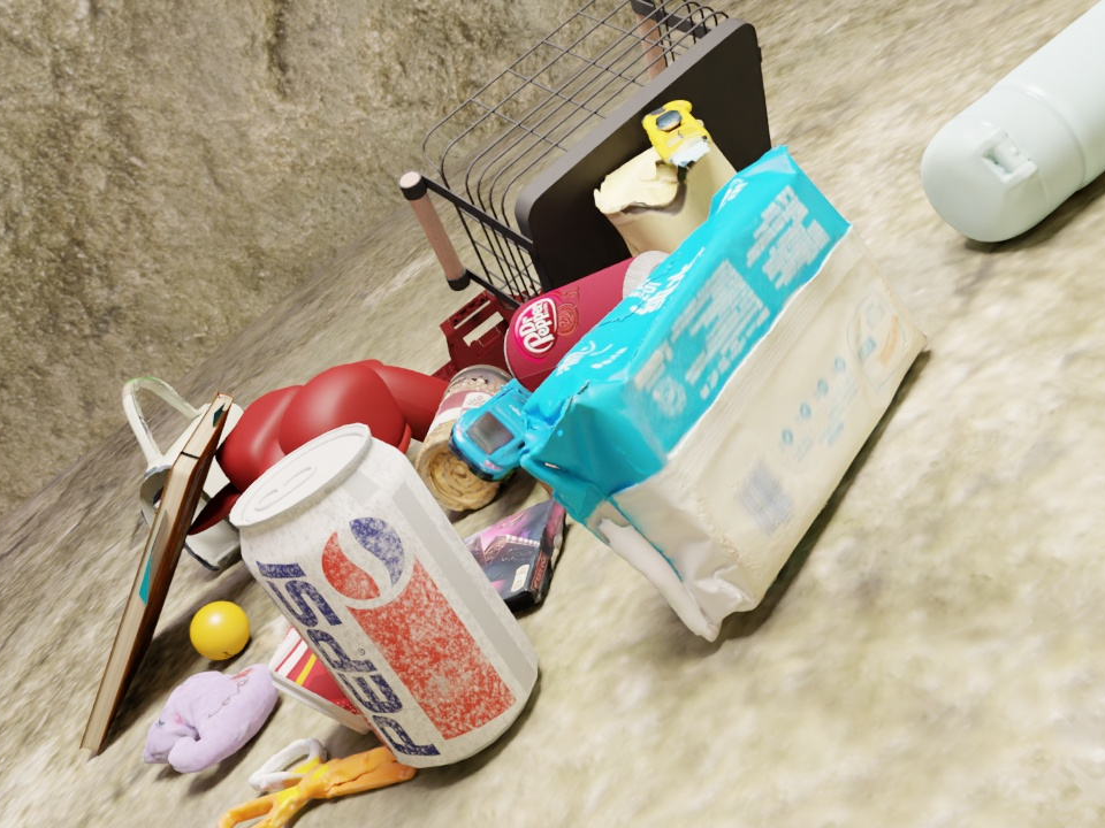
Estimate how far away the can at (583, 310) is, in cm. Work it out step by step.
Endpoints: (661, 251), (525, 389)
Physical size ≈ 10.8 cm
Size in pixels = √((661 - 525)² + (389 - 251)²) = 194 px
Focal length ≈ 1060 px
Depth = focal length · physical size / size in pixels = 1060 · 10.8 / 194 = 59.0 cm
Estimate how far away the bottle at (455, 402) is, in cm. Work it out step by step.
Endpoints: (470, 366), (455, 512)
Physical size ≈ 9.8 cm
Size in pixels = √((470 - 455)² + (512 - 366)²) = 147 px
Depth = focal length · physical size / size in pixels = 1060 · 9.8 / 147 = 70.7 cm
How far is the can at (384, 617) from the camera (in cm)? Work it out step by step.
Endpoints: (287, 455), (488, 747)
Physical size ≈ 15.1 cm
Size in pixels = √((488 - 287)² + (747 - 455)²) = 354 px
Depth = focal length · physical size / size in pixels = 1060 · 15.1 / 354 = 45.2 cm
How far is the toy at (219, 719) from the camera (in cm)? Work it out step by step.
Endpoints: (144, 762), (268, 669)
Physical size ≈ 9.2 cm
Size in pixels = √((268 - 144)² + (762 - 669)²) = 155 px
Depth = focal length · physical size / size in pixels = 1060 · 9.2 / 155 = 62.9 cm
